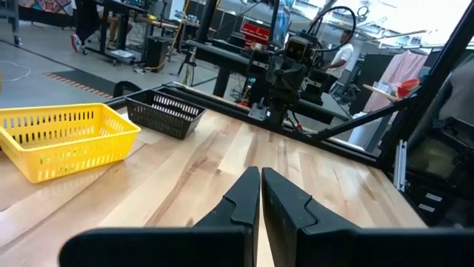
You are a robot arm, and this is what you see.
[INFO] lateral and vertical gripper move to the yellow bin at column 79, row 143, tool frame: left 8 inches, down 2 inches
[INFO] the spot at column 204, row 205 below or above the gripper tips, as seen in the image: below
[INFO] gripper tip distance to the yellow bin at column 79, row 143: 11 inches
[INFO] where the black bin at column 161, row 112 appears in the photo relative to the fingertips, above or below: above
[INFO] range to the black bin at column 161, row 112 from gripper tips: 16 inches
